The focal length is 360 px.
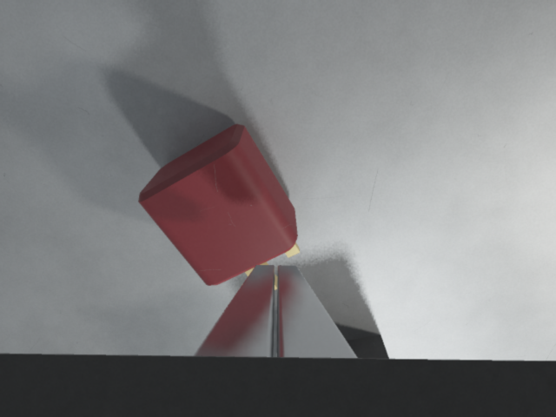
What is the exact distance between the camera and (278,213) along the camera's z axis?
13.3 centimetres

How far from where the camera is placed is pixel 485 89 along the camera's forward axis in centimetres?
14.6

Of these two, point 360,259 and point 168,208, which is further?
point 360,259

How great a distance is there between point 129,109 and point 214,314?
114 mm

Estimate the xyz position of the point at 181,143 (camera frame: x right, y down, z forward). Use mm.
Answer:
(-42, -28, 155)

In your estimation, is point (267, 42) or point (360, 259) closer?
point (267, 42)

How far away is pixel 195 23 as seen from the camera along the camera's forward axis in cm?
13.5

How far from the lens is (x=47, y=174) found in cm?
16.1

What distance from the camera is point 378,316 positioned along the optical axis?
199mm

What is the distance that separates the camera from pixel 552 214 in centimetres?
17.1

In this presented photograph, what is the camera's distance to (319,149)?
0.157 m

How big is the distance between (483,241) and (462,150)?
0.167ft

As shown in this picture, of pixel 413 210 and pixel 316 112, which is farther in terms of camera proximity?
pixel 413 210

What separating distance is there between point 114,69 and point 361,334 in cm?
18.1

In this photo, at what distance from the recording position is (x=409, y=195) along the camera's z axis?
0.547 ft

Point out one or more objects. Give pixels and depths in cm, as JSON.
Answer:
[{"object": "plug", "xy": [222, 208], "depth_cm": 12.8}]

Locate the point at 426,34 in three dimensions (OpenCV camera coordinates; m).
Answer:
(0.057, -0.066, 0.137)

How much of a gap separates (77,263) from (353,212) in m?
0.140
